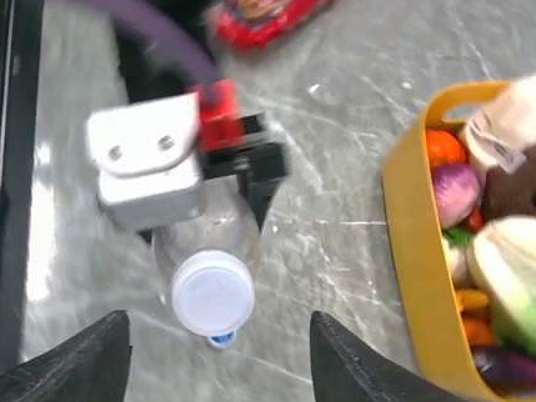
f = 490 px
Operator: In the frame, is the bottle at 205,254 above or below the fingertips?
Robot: The bottle at 205,254 appears above the fingertips in the frame.
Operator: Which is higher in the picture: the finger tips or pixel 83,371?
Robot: In the picture, the finger tips appear higher than pixel 83,371.
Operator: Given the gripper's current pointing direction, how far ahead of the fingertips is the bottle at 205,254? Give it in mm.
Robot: 44 mm in the pointing direction.
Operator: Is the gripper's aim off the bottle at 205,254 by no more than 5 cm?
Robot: Yes
